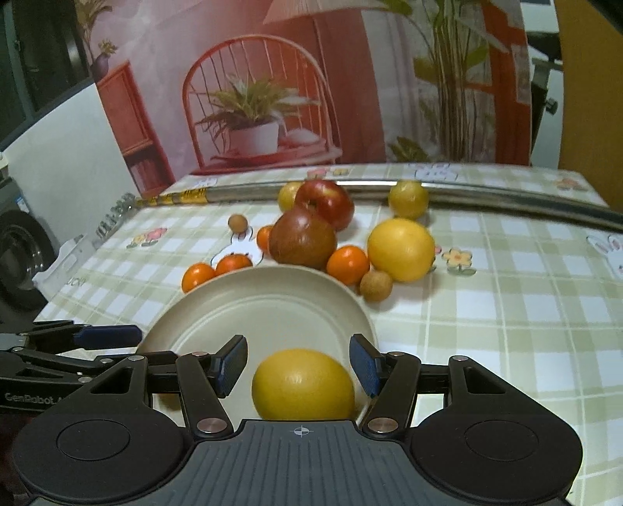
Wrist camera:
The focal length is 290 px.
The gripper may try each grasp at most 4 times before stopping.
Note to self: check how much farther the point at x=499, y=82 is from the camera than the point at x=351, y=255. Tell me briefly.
19.6 cm.
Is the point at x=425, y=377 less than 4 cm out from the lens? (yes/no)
no
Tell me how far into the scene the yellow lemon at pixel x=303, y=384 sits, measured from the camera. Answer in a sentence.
It's 11.6 cm away.
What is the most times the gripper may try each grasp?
4 times
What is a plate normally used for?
A plate is normally used for holding or serving food.
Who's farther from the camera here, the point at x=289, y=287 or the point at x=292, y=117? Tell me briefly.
Probably the point at x=292, y=117.
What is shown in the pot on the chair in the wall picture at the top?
It is a leafy green plant in a pale pot.
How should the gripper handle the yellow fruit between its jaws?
Close on it gently so the fruit isn't squashed or bruised.
